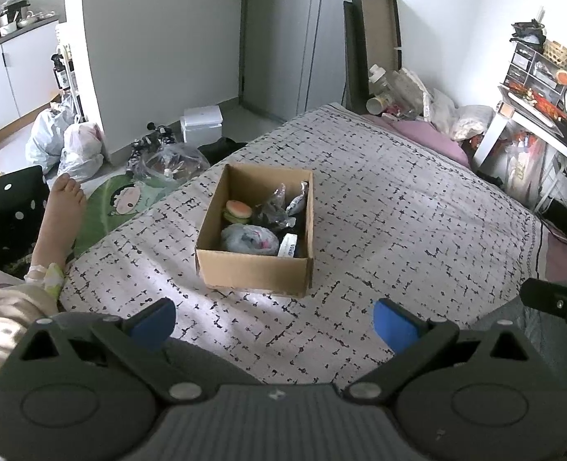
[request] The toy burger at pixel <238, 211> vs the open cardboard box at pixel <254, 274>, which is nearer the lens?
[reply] The open cardboard box
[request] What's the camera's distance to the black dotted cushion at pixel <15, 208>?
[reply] 80.0 centimetres
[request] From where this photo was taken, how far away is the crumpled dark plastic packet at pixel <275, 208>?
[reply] 49.3 centimetres
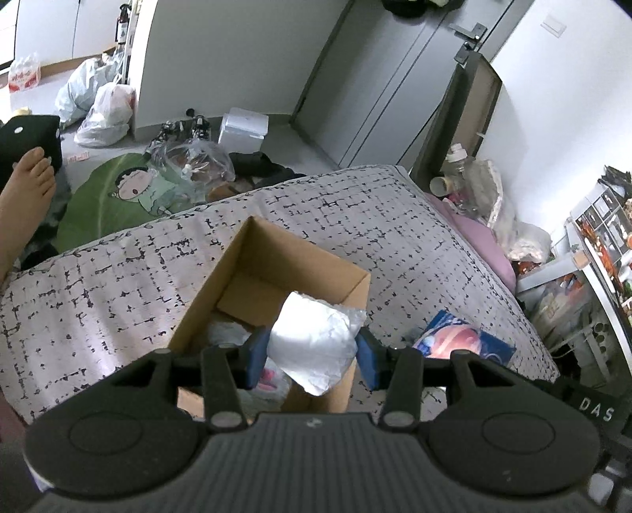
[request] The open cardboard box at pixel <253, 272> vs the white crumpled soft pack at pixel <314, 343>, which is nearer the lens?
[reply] The white crumpled soft pack
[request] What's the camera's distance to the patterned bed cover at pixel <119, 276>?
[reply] 28.6 centimetres
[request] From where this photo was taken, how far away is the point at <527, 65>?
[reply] 65.4 centimetres
